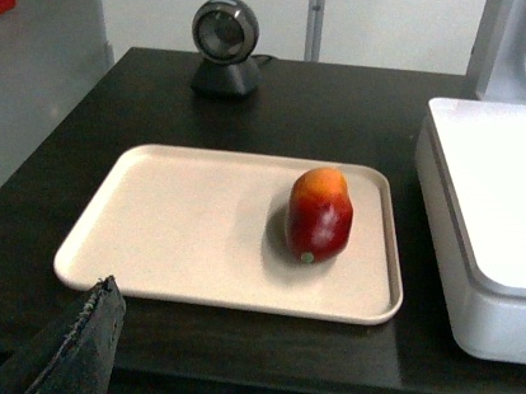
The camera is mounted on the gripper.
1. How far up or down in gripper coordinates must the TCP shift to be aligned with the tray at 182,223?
It's 227 mm down in the gripper's frame.
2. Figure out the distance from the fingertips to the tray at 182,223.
The tray at 182,223 is 419 mm away.
